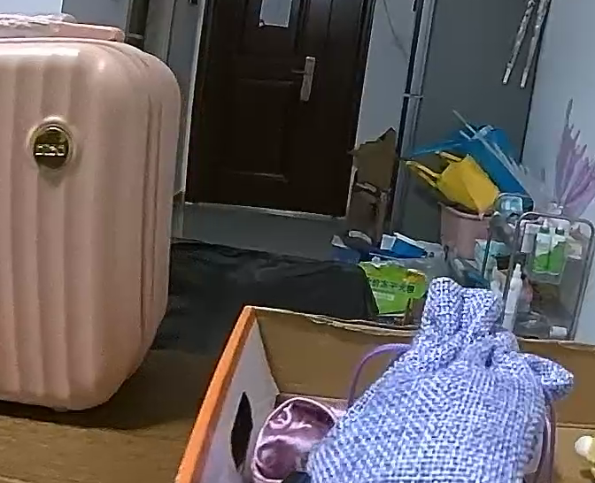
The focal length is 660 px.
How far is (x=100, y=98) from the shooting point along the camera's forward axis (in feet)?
1.178

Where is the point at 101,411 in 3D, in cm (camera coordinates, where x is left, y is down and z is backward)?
(13.8, 11.2, -43.3)

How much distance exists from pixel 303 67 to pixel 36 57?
4.451 metres

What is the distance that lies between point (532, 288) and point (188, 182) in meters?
3.374

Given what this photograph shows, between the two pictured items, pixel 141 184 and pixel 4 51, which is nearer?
pixel 4 51

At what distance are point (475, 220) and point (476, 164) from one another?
25.4 centimetres

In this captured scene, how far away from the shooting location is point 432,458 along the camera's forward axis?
125 mm

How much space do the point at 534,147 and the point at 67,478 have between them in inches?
105.33

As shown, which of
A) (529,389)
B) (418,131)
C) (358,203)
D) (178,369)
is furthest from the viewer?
(358,203)

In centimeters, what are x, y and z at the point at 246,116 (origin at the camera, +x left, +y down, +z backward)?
(38.3, -91.0, -476.6)

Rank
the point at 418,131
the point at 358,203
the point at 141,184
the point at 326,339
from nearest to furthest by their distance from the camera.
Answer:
the point at 141,184
the point at 326,339
the point at 418,131
the point at 358,203

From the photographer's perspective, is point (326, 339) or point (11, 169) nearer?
point (11, 169)

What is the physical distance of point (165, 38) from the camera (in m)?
4.012

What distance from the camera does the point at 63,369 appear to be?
0.398 metres

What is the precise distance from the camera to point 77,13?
2.639m

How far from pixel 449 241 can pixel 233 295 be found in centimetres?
166.2

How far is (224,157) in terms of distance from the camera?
485.6cm

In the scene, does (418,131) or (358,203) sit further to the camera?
(358,203)

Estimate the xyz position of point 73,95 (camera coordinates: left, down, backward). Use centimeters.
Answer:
(12.9, -8.4, -35.8)

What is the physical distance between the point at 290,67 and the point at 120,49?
4412 mm

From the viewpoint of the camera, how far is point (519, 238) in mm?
1917

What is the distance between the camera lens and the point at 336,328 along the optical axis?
454 millimetres

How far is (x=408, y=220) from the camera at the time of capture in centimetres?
301.6
